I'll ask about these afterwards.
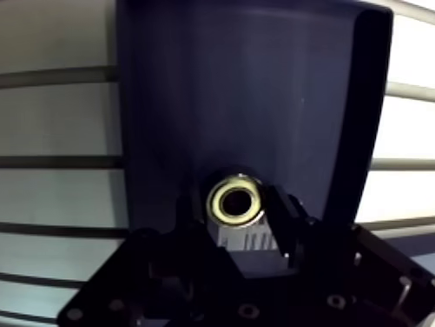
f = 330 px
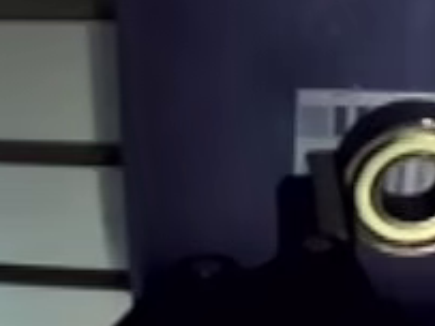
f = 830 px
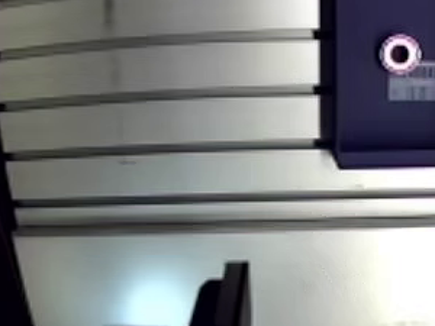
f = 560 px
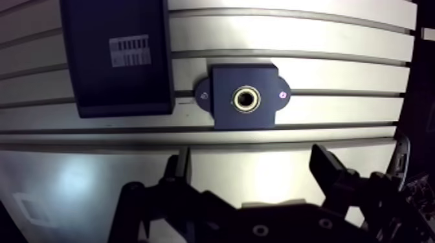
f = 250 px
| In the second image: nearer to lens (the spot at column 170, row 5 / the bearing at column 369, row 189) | The bearing at column 369, row 189. |
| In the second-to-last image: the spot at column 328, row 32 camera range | 47.4 centimetres. |
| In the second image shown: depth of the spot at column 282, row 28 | 23.7 centimetres. |
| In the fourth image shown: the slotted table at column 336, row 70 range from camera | 28.9 centimetres. |
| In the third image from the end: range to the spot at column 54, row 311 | 29.8 centimetres. |
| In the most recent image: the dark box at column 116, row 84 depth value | 29.5 centimetres. |
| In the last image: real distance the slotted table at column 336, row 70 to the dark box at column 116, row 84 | 28.3 centimetres. |
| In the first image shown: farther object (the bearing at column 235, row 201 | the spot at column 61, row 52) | The bearing at column 235, row 201. |
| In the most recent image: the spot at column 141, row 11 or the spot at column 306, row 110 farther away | The spot at column 306, row 110. |
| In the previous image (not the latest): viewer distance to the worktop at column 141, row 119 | 50.7 centimetres. |
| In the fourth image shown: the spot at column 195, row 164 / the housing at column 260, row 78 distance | 15.0 centimetres. |
